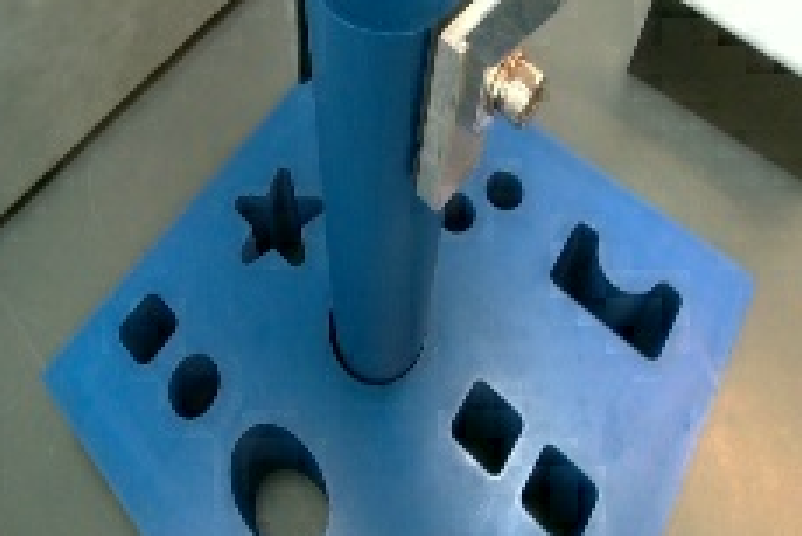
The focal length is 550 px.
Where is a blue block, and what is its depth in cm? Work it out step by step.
Pixel: (520, 481)
Endpoints: (118, 295), (671, 505)
Size in the image = sqrt((671 - 118)^2 + (505 - 295)^2) = 592 px
Actual size: about 24.2 cm
Distance = focal length * actual size / size in the image = 550 * 24.2 / 592 = 22.5 cm
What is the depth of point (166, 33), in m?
0.391
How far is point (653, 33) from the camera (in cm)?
33.9
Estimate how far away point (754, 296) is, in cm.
28.8
